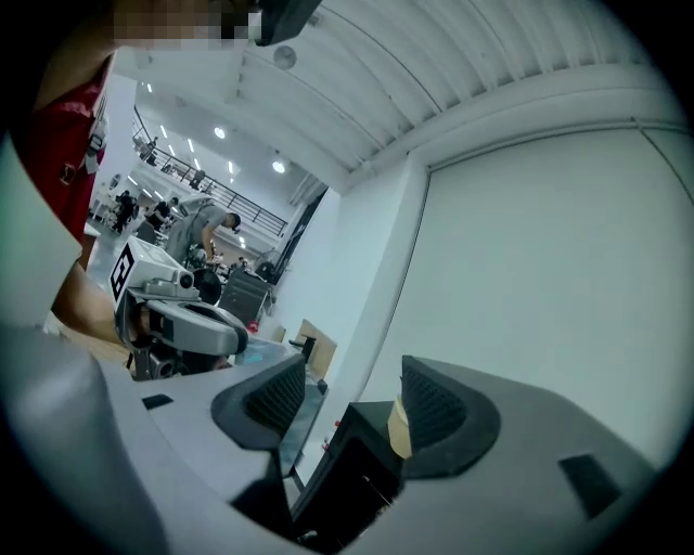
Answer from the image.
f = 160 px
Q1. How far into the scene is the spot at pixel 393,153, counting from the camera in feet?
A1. 4.9 feet

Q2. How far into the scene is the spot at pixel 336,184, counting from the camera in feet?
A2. 7.1 feet

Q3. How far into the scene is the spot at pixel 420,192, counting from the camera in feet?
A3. 4.0 feet

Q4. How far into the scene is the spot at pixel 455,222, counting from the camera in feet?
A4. 3.0 feet

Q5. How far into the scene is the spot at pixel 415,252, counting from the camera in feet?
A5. 3.6 feet

